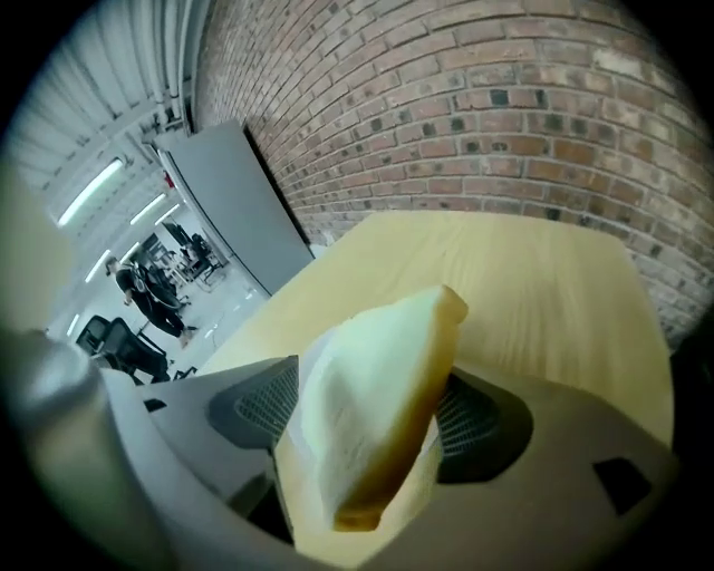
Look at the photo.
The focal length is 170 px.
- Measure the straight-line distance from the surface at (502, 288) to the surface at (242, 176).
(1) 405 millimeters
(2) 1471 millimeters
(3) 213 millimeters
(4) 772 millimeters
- 2
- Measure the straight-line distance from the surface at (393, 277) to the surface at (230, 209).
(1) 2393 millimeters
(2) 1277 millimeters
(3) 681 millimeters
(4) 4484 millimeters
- 2
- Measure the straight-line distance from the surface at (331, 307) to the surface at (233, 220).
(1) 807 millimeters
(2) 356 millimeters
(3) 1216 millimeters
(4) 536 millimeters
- 3
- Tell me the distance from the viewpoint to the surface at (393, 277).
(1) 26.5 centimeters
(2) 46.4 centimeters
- 1
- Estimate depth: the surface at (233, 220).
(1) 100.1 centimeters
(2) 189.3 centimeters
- 1
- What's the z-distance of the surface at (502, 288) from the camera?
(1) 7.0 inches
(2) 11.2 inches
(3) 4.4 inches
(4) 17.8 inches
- 1
